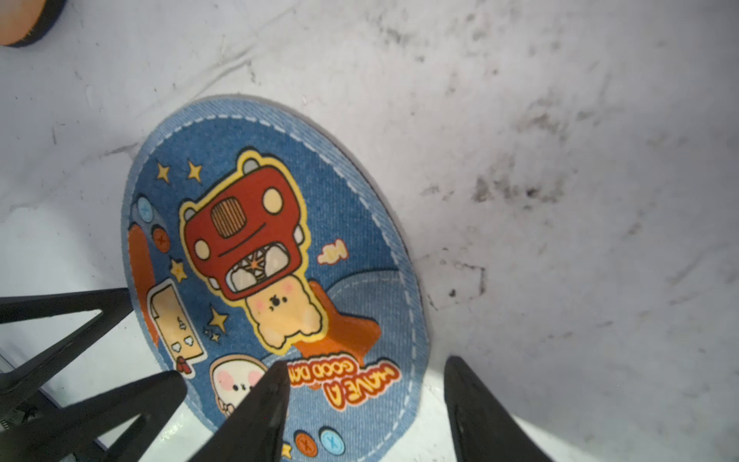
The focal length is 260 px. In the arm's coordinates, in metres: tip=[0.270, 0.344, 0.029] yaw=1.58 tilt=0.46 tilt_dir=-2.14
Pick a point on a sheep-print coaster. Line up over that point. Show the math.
Sheep-print coaster: pixel (270, 270)
Where the gripper would land: (377, 354)
Error right in the image ≈ -0.049 m
Error up in the image ≈ 0.028 m
Image right, in the arm's axes = (cos(yaw), sin(yaw)) = (cos(1.58), sin(1.58)) = (-0.009, 1.000)
Image up, in the arm's axes = (-sin(yaw), cos(yaw)) = (-1.000, -0.009)
Move = error right · image right + error up · image up = -0.049 · (-0.009, 1.000) + 0.028 · (-1.000, -0.009) = (-0.028, -0.049) m
Target = tip + move = (0.270, 0.344) + (-0.028, -0.049) = (0.242, 0.295) m
Length of the move = √((-0.028)² + (-0.049)²) = 0.056 m
Already lined up (within 0.02 m)? 0.056 ≥ 0.02, so no
